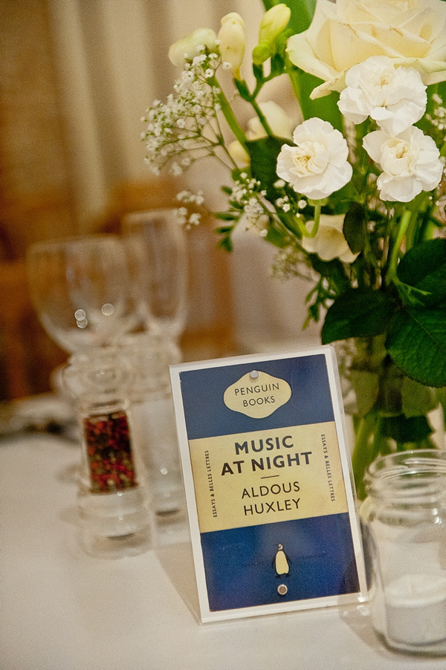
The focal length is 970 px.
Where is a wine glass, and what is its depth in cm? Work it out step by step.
Position in the image: (158, 268)
Edges: (149, 210), (169, 338)
Apparent span = √((169 − 149)² + (338 − 210)²) = 130 px
True span ≈ 12.7 cm
Depth = focal length × true span ÷ apparent span = 970 × 12.7 ÷ 130 = 94.8 cm
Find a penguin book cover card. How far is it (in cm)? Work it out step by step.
Position in the image: (268, 484)
Edges: (250, 357), (284, 609)
Apparent span = √((284 − 250)² + (609 − 357)²) = 254 px
True span ≈ 15.1 cm
Depth = focal length × true span ÷ apparent span = 970 × 15.1 ÷ 254 = 57.7 cm
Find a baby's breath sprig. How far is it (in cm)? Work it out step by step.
Position in the image: (187, 119)
Edges: (157, 172), (212, 52)
Apparent span = √((212 − 157)² + (172 − 52)²) = 132 px
True span ≈ 8.2 cm
Depth = focal length × true span ÷ apparent span = 970 × 8.2 ÷ 132 = 60.3 cm
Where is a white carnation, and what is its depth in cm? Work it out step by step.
Position in the image: (383, 94)
Edges: (346, 85), (425, 104)
Apparent span = √((425 − 346)² + (104 − 85)²) = 81 px
True span ≈ 4.4 cm
Depth = focal length × true span ÷ apparent span = 970 × 4.4 ÷ 81 = 52.7 cm
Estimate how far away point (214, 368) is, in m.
0.584
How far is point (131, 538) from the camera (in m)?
0.675
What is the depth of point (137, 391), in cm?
73.6
